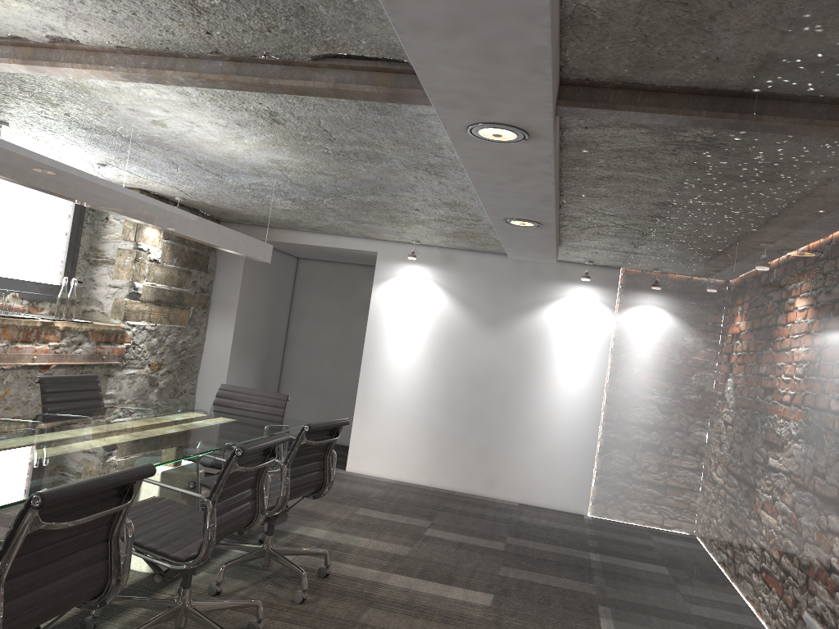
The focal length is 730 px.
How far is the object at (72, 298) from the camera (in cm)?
513.8
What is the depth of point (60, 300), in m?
5.010
